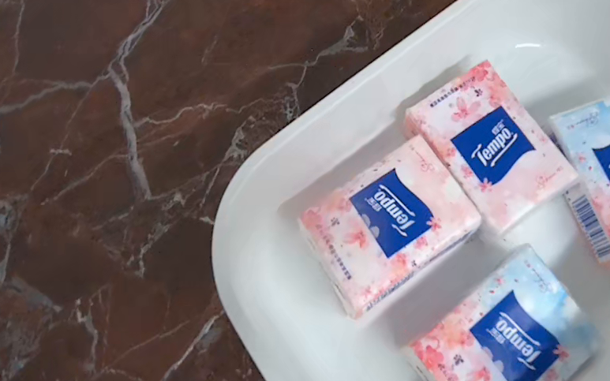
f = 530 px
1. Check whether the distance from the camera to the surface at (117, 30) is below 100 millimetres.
No.
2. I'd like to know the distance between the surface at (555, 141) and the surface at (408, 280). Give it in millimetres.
Looks like 102 millimetres.
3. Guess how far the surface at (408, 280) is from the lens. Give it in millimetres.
I'd say 273 millimetres.
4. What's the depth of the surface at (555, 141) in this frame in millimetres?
Roughly 268 millimetres.
